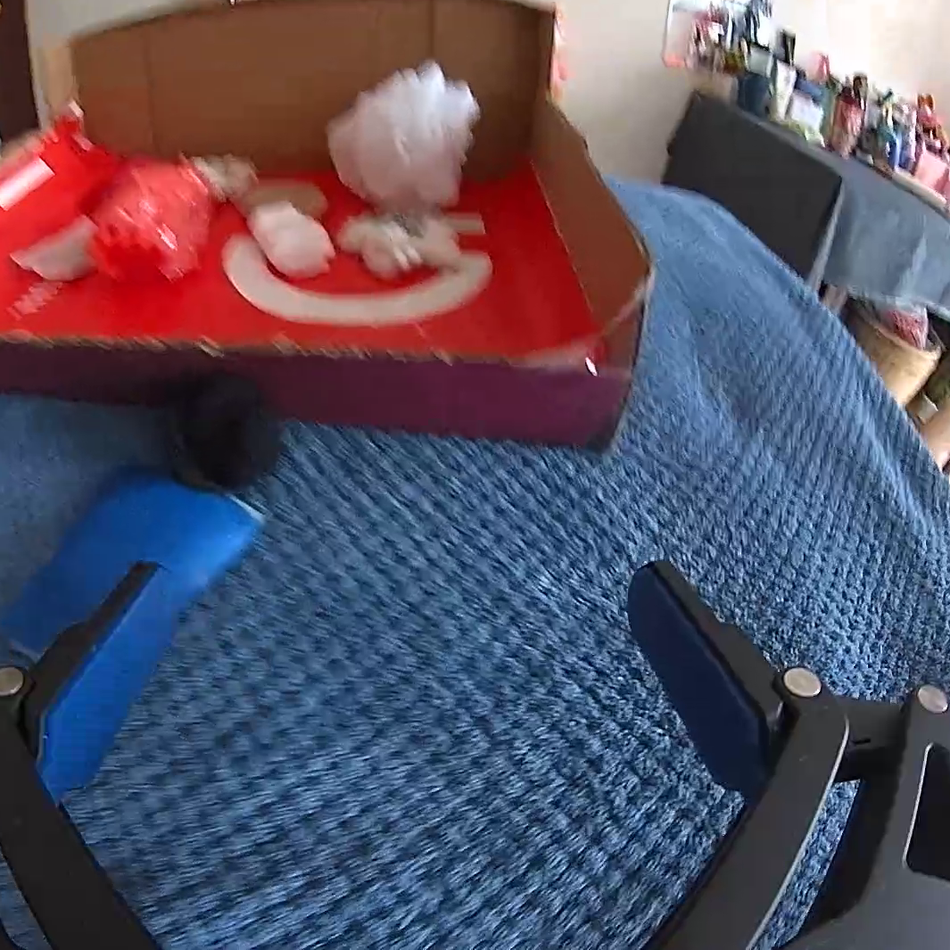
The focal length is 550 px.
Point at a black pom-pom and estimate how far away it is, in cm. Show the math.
Position in the image: (228, 428)
Edges: (222, 374), (233, 490)
Size in pixels = √((233 - 222)² + (490 - 374)²) = 117 px
Real size ≈ 3.4 cm
Depth = focal length × real size / size in pixels = 550 × 3.4 / 117 = 16.0 cm
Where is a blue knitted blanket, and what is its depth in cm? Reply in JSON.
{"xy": [407, 730], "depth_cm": 11.2}
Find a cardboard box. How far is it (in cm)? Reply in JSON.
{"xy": [253, 82], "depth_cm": 32.4}
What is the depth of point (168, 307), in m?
0.232
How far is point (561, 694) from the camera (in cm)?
11.8
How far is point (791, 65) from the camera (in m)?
0.924
